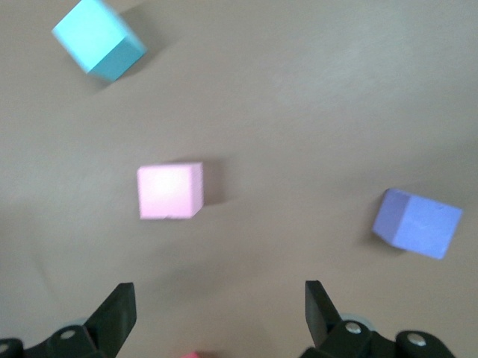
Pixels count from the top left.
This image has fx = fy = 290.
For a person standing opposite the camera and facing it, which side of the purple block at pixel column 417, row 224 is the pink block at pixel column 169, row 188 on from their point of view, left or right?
Right
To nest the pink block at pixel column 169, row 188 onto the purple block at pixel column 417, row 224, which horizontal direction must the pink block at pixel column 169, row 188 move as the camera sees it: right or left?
Right
